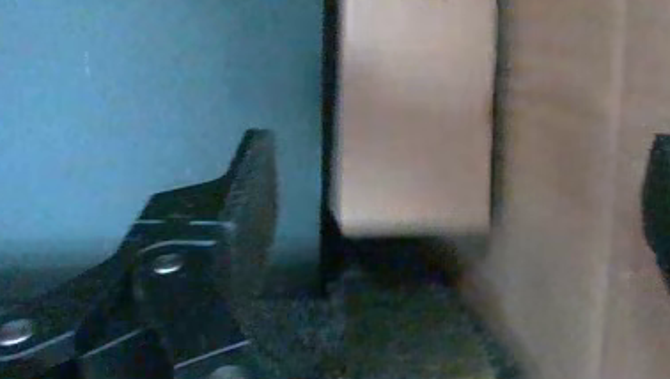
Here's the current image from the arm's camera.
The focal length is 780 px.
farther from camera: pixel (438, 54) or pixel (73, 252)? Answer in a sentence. Of pixel (438, 54) and pixel (73, 252), the one farther from the camera is pixel (73, 252).
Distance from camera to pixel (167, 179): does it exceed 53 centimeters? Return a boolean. false
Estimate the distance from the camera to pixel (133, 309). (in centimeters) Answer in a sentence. The camera depth at pixel (133, 309) is 11.2 centimeters.
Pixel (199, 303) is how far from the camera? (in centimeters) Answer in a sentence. The image puts pixel (199, 303) at a depth of 10.5 centimeters.
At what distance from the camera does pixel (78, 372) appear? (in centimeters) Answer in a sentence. In camera coordinates, pixel (78, 372) has a depth of 10.2 centimeters.
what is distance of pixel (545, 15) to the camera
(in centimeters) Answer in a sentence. The distance from the camera to pixel (545, 15) comes out to 21.6 centimeters.
